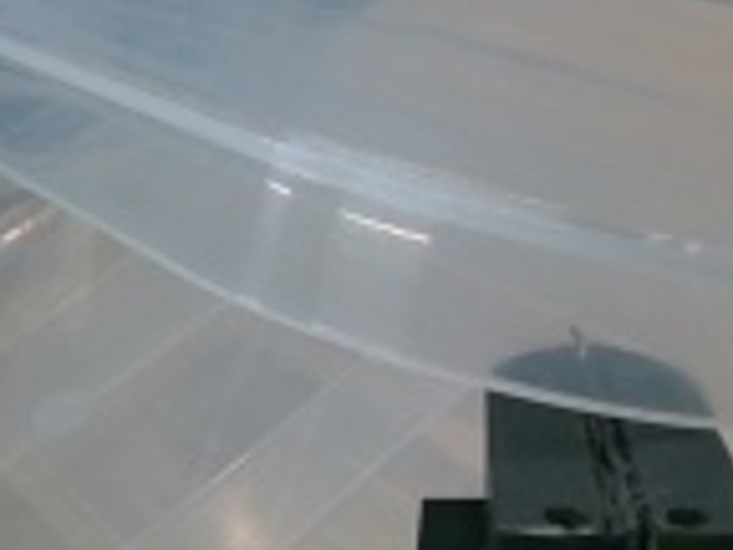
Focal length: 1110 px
How far is pixel [425, 267] beyond pixel [552, 521] as seen from the camera? Report lengths in millimetres.
Answer: 22 mm
Depth estimate for pixel [450, 353], please. Report lengths in millimetres.
Answer: 105 mm
How far into the scene is pixel [710, 206], counting from the camera? Report lengths in millimetres.
Answer: 114 mm
